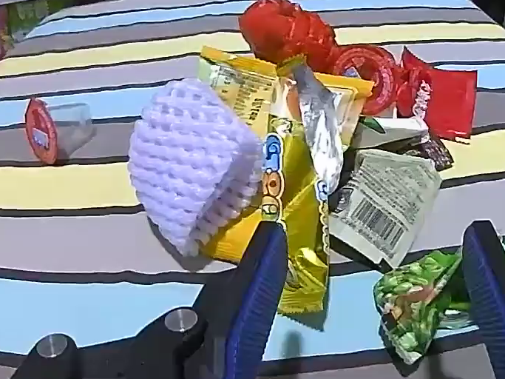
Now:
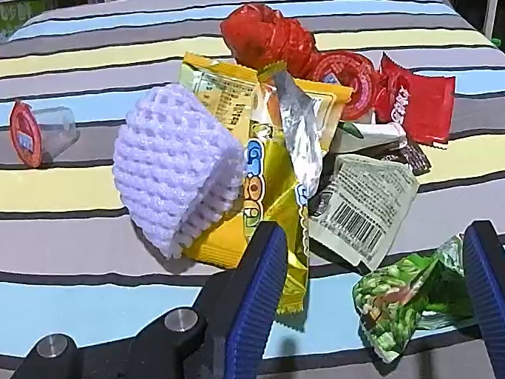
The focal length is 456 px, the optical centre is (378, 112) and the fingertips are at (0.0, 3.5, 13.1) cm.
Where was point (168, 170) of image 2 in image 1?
[184, 166]
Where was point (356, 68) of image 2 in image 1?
[377, 62]
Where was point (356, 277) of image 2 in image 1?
[377, 275]
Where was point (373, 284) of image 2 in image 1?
[394, 282]
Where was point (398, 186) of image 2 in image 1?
[420, 182]
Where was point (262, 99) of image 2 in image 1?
[281, 93]
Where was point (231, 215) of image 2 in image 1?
[249, 211]
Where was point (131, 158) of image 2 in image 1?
[147, 153]
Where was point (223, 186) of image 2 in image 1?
[241, 182]
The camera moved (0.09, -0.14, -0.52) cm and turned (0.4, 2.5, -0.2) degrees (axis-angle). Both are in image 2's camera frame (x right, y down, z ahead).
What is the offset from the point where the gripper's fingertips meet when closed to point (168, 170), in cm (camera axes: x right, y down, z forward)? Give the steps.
In image 1: (184, 166)
Lens distortion: too large to triangulate
Depth by eye ~ 18.7 cm
Right of the camera ~ -9.4 cm
Down from the camera ~ 2.6 cm
Offset = (right, down, depth) - fingertips = (-9.4, 2.6, 18.7) - (0.0, 3.5, 13.1) = (-9.4, -0.9, 5.6) cm
Would the fingertips close on that exact spot? no
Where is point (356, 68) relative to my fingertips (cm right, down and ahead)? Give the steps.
In image 1: (377, 62)
Lens distortion: small
Without the rotation = (377, 62) rotated by (-0.4, -2.5, 0.2) degrees = (357, 65)
Parallax in y = 65 - 68 = -3 px, too small to triangulate
Depth by eye ~ 29.0 cm
Right of the camera = (x - centre x) * depth / focal length = (356 - 378) * 29.0 / 456 = -1.4 cm
Down from the camera = (y - centre y) * depth / focal length = (68 - 112) * 29.0 / 456 = -2.8 cm
Offset = (right, down, depth) - fingertips = (-1.4, -2.8, 29.0) - (0.0, 3.5, 13.1) = (-1.4, -6.3, 15.9) cm
Would the fingertips close on that exact spot? no
